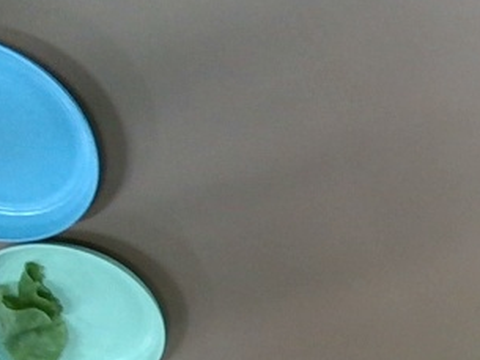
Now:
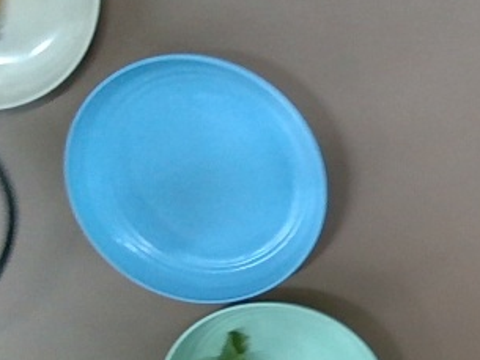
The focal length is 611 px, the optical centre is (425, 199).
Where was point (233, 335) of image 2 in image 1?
[29, 265]
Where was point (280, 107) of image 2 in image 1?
[52, 87]
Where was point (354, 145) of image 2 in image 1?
[128, 121]
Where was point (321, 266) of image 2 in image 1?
[107, 217]
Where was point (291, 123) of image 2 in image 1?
[63, 101]
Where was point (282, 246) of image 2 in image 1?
[66, 199]
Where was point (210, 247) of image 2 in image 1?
[2, 193]
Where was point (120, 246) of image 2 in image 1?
out of view
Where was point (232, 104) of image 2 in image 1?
[11, 77]
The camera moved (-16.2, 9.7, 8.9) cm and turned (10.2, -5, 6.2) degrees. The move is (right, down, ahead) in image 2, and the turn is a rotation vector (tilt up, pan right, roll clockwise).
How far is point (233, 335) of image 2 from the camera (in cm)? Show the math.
In image 1: (29, 265)
Lens distortion: too large to triangulate
Depth ≈ 51.5 cm
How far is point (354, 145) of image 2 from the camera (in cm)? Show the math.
In image 1: (128, 121)
Lens distortion: small
With the camera's turn undone = (128, 121) rotated by (-10.2, 5, -6.2) degrees = (191, 259)
Parallax in x = 191 - 354 = -163 px
Pixels from centre = 191 - 425 = -234 px
Depth = (focal length × move right - pixels from centre × move ahead) / parallax = (611 × (-16.2) - (-234) × 8.9) / (-163) = (-9898.2 - (-2082.6)) / (-163) = -7815.6 / (-163) = 47.9 cm
